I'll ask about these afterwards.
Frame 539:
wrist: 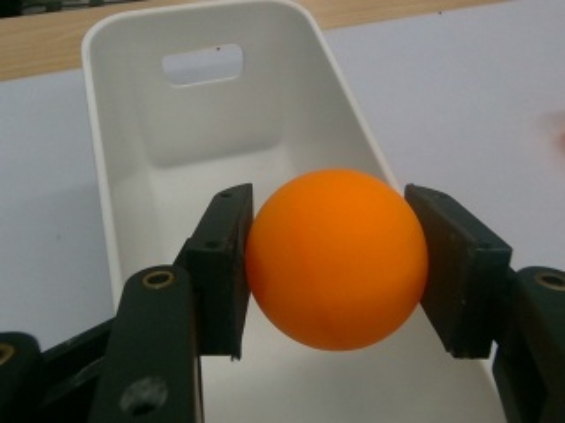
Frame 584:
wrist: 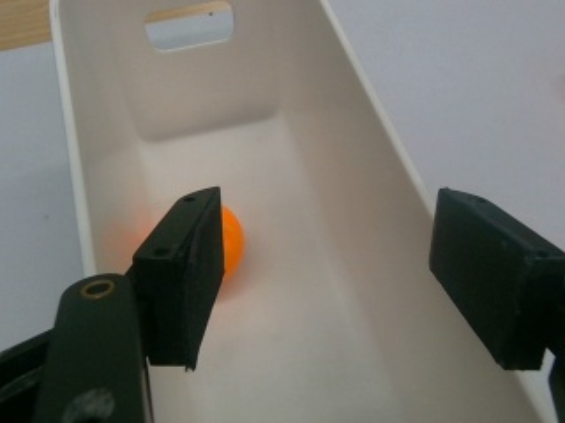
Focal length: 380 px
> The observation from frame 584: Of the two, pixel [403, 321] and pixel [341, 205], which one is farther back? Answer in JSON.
{"value": "pixel [341, 205]"}
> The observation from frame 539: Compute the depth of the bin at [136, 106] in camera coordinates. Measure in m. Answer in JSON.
{"value_m": 0.200}
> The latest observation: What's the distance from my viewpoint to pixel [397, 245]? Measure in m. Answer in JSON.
{"value_m": 0.133}
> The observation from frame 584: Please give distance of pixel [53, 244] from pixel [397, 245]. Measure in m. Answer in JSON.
{"value_m": 0.176}
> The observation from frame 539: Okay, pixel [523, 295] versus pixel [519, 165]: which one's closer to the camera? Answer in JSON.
{"value": "pixel [523, 295]"}
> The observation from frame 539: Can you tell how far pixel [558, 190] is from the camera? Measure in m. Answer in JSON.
{"value_m": 0.253}
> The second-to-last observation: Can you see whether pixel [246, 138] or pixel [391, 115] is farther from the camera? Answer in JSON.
{"value": "pixel [391, 115]"}
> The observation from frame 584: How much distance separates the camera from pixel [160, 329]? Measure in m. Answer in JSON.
{"value_m": 0.073}
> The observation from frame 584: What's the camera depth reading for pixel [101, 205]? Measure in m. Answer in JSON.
{"value_m": 0.122}
